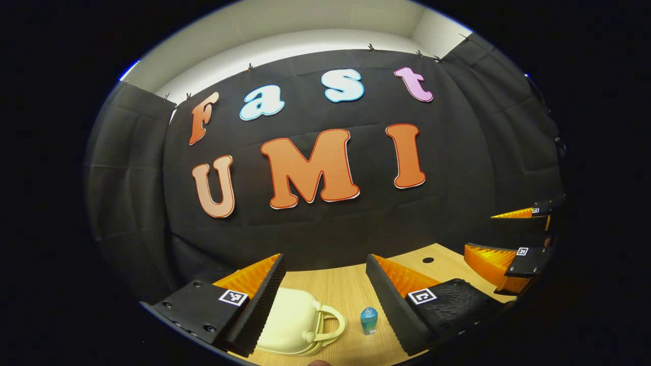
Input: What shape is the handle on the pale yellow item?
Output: It is a curved loop.
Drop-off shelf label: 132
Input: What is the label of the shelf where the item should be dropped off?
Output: 132
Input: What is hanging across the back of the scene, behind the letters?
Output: A black cloth backdrop
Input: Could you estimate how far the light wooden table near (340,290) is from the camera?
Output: Around 21.4 inches.
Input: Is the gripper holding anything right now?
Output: No, nothing
